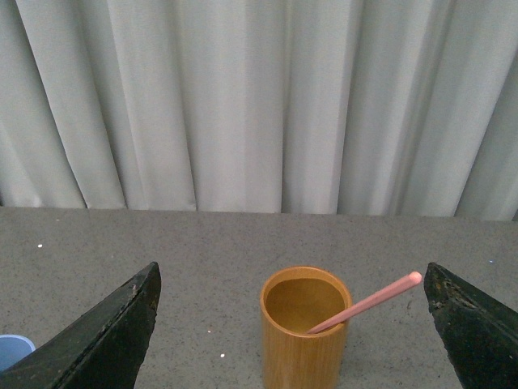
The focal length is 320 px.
Query: The blue cup: lateral and vertical shift needed to align the TCP?
Result: Approximately 0.22 meters to the left and 0.18 meters down.
Query: How much reach is still needed along the approach axis to get level with the blue cup?
Result: Still 0.10 meters.
